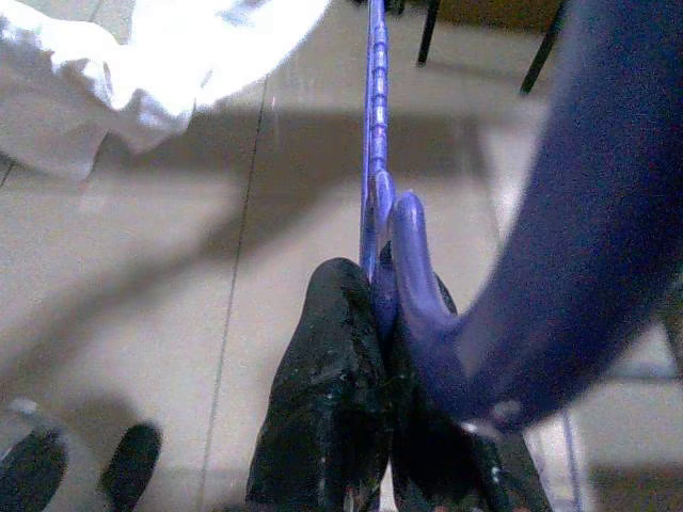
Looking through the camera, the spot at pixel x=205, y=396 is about 28 inches away.
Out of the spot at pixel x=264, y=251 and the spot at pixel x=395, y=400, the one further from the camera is the spot at pixel x=264, y=251.
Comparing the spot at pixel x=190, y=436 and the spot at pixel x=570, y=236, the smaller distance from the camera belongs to the spot at pixel x=570, y=236.
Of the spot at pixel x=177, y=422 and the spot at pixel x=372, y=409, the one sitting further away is the spot at pixel x=177, y=422.
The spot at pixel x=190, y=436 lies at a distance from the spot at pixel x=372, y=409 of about 28 inches.
